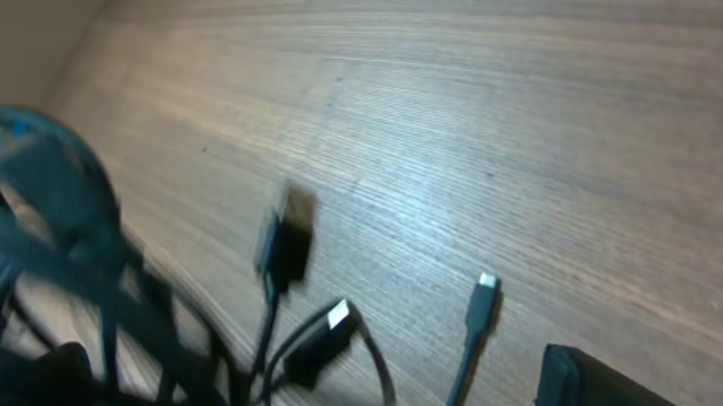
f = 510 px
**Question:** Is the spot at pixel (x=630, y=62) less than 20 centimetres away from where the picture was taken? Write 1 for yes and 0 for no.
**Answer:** 0

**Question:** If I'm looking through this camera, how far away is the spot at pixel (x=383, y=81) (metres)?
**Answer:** Somewhere near 0.39 metres.

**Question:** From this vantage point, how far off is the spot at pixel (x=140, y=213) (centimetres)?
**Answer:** Close to 52 centimetres.

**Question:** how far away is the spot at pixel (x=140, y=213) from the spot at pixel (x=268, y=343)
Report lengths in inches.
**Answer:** Roughly 10 inches in a straight line.

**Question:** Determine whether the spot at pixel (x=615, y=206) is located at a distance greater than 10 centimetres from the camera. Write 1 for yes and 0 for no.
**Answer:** 1

